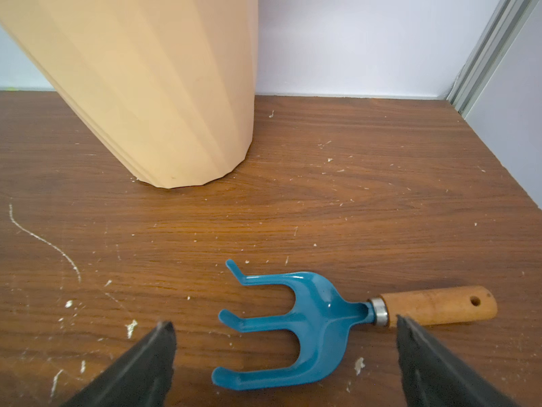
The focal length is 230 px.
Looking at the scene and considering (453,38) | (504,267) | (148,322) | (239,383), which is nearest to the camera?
(239,383)

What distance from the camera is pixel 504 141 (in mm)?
371

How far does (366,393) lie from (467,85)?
49.6cm

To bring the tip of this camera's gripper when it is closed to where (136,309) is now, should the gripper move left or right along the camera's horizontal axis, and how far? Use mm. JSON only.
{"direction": "left", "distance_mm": 114}

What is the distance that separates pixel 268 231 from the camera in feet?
0.736

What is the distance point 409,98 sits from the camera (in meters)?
0.426

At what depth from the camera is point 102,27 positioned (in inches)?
5.29

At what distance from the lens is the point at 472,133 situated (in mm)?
329

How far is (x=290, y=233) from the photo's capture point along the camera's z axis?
0.222 m

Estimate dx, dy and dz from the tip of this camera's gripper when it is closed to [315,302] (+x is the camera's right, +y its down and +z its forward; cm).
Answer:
(2.9, 2.0, 8.1)

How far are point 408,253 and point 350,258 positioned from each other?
0.179 feet

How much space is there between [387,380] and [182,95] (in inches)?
9.49

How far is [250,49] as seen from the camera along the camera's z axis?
20.1 cm

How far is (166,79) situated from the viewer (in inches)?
6.55

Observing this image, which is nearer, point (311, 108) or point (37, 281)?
point (37, 281)

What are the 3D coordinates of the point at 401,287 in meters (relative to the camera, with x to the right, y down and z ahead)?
(0.109, 0.066, 0.189)

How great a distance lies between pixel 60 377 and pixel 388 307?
0.232m

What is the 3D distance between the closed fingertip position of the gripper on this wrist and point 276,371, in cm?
7.9

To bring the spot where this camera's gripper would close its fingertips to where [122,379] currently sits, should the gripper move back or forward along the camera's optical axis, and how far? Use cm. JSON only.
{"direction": "back", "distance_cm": 3.2}

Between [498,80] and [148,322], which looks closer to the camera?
[148,322]

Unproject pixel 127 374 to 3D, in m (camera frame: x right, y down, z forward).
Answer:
(-0.040, 0.045, 0.064)

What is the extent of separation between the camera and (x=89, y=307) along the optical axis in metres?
0.187

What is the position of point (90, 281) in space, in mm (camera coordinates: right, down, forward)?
(-158, 63, 200)

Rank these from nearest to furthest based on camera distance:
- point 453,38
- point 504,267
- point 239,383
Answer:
point 239,383 < point 504,267 < point 453,38

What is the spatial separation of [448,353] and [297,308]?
0.396 ft

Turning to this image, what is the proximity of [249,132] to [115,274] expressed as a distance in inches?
7.52
